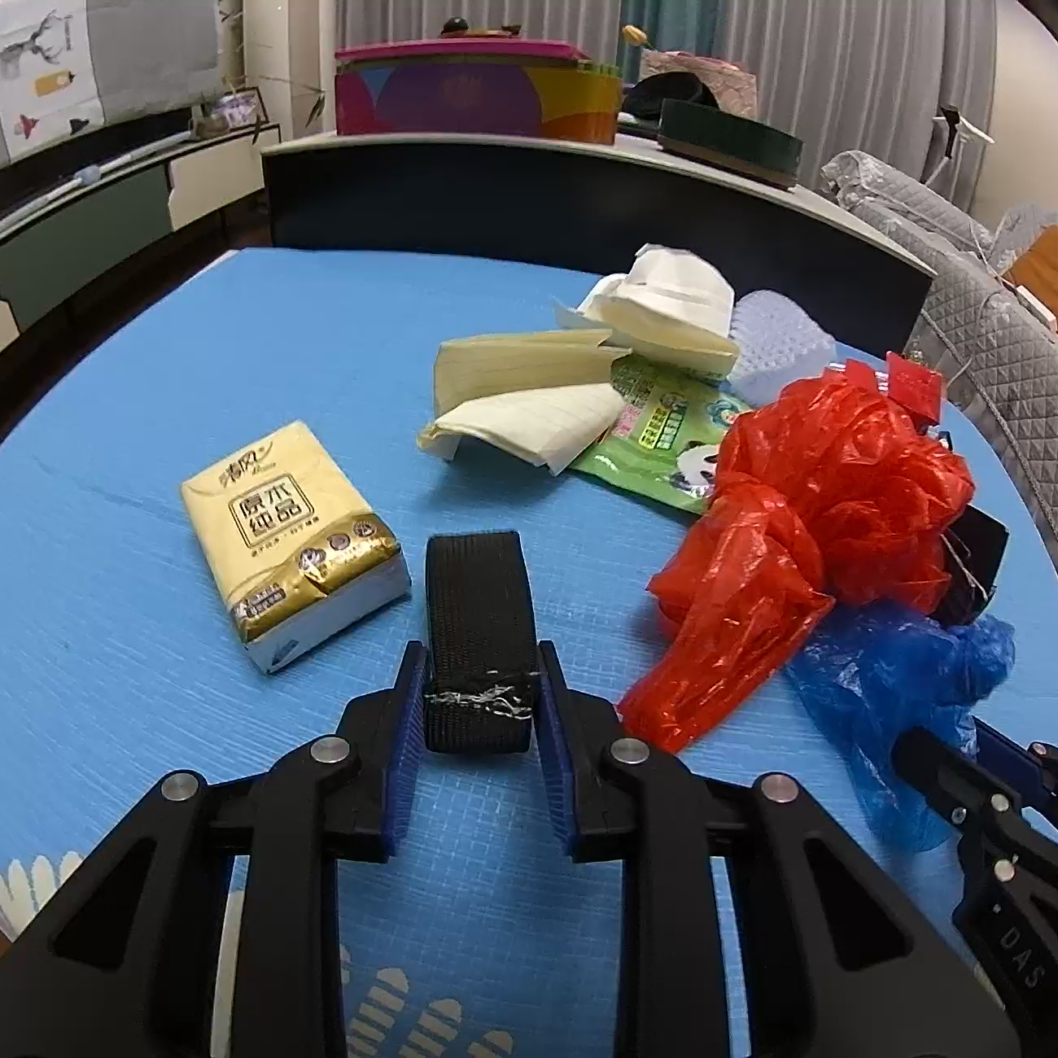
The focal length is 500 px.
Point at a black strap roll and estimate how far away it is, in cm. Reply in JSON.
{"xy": [474, 603], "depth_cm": 12.3}
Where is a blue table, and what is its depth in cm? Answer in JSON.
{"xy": [76, 570], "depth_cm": 15.1}
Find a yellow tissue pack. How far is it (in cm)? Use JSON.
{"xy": [287, 530], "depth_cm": 13.6}
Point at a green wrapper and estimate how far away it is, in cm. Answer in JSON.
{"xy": [670, 440], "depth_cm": 19.7}
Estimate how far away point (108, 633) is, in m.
0.137
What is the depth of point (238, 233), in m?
1.477
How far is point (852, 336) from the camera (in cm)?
30.7
